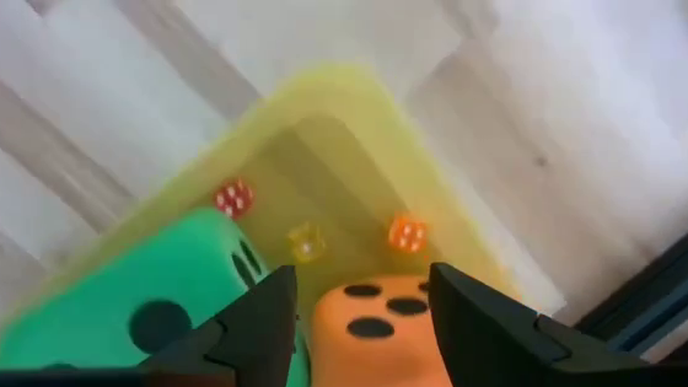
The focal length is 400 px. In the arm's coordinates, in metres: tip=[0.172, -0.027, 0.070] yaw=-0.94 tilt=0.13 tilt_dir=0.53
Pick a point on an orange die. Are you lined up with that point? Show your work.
Orange die: at (380, 356)
Spot straight below the gripper: (354, 217)
Error right in the image ≈ 0.005 m
Error up in the image ≈ -0.031 m
Image right, in the arm's axes = (cos(yaw), sin(yaw)) = (cos(-0.94), sin(-0.94)) = (0.590, -0.808)
Image up, in the arm's axes = (-sin(yaw), cos(yaw)) = (0.808, 0.590)
Move = error right × image right + error up × image up = 0.005 × (0.590, -0.808) + (-0.031) × (0.808, 0.590) = (-0.022, -0.022) m
Target = tip + move = (0.172, -0.027) + (-0.022, -0.022) = (0.150, -0.049) m
Distance to move = √((-0.022)² + (-0.022)²) = 0.031 m
Lined up (within 0.02 m)? 0.031 ≥ 0.02, so no
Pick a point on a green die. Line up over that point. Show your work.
Green die: at (152, 322)
Spot straight below the gripper: (354, 217)
Error right in the image ≈ -0.061 m
Error up in the image ≈ -0.011 m
Image right, in the arm's axes = (cos(yaw), sin(yaw)) = (cos(-0.94), sin(-0.94)) = (0.590, -0.808)
Image up, in the arm's axes = (-sin(yaw), cos(yaw)) = (0.808, 0.590)
Move = error right × image right + error up × image up = -0.061 × (0.590, -0.808) + (-0.011) × (0.808, 0.590) = (-0.045, 0.043) m
Target = tip + move = (0.172, -0.027) + (-0.045, 0.043) = (0.127, 0.016) m
Distance to move = √((-0.045)² + 0.043²) = 0.062 m
Lined up before the move (within 0.02 m)? 0.062 ≥ 0.02, so no
